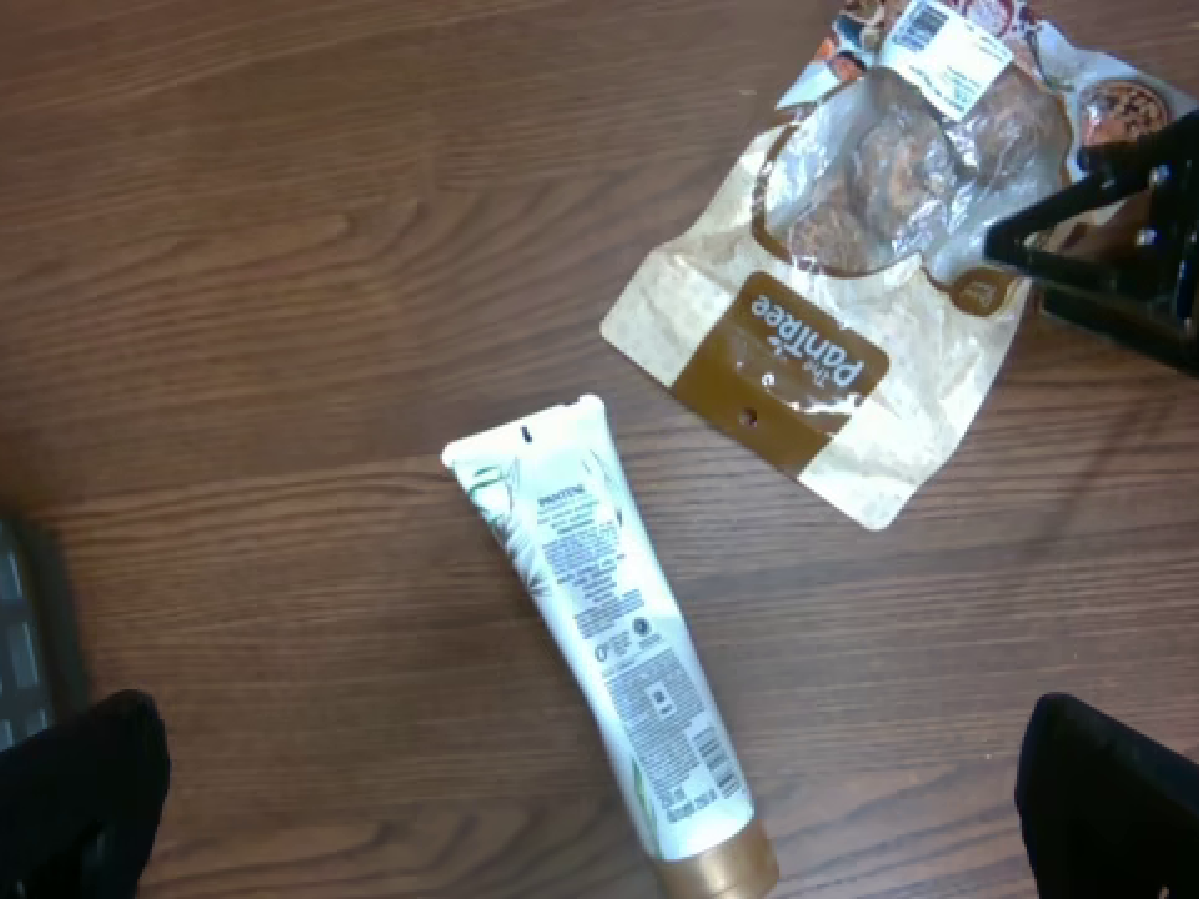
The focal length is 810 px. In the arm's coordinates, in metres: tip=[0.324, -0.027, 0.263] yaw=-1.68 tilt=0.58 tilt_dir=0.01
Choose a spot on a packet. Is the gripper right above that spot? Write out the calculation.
Packet: pixel (818, 315)
Where the gripper would land: (625, 603)
Gap right in the picture ≈ 0.083 m
Gap up in the picture ≈ 0.125 m
Picture right, in the arm's axes = (cos(yaw), sin(yaw)) = (cos(-1.68), sin(-1.68)) = (-0.109, -0.994)
Picture up, in the arm's axes = (-sin(yaw), cos(yaw)) = (0.994, -0.109)
Move = gap right × picture right + gap up × picture up = 0.083 × (-0.109, -0.994) + 0.125 × (0.994, -0.109) = (0.115, -0.096) m
New position = tip + move = (0.324, -0.027) + (0.115, -0.096) = (0.439, -0.123) m
Distance to move = √(0.115² + (-0.096)²) = 0.150 m
Lined up (within 0.02 m)? 0.150 ≥ 0.02, so no
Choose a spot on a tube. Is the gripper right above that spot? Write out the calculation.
Tube: pixel (540, 475)
Where the gripper would land: (625, 603)
Gap right in the picture ≈ -0.037 m
Gap up in the picture ≈ 0.053 m
Picture right, in the arm's axes = (cos(yaw), sin(yaw)) = (cos(-1.68), sin(-1.68)) = (-0.109, -0.994)
Picture up, in the arm's axes = (-sin(yaw), cos(yaw)) = (0.994, -0.109)
Move = gap right × picture right + gap up × picture up = -0.037 × (-0.109, -0.994) + 0.053 × (0.994, -0.109) = (0.057, 0.031) m
New position = tip + move = (0.324, -0.027) + (0.057, 0.031) = (0.381, 0.004) m
Distance to move = √(0.057² + 0.031²) = 0.065 m
Lined up (within 0.02 m)? 0.065 ≥ 0.02, so no
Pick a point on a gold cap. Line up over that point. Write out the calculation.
Gold cap: pixel (735, 860)
Where the gripper would land: (625, 603)
Gap right in the picture ≈ 0.043 m
Gap up in the picture ≈ -0.096 m
Picture right, in the arm's axes = (cos(yaw), sin(yaw)) = (cos(-1.68), sin(-1.68)) = (-0.109, -0.994)
Picture up, in the arm's axes = (-sin(yaw), cos(yaw)) = (0.994, -0.109)
Move = gap right × picture right + gap up × picture up = 0.043 × (-0.109, -0.994) + (-0.096) × (0.994, -0.109) = (-0.100, -0.032) m
New position = tip + move = (0.324, -0.027) + (-0.100, -0.032) = (0.224, -0.059) m
Distance to move = √((-0.100)² + (-0.032)²) = 0.105 m
Lined up to begin with (within 0.02 m)? 0.105 ≥ 0.02, so no
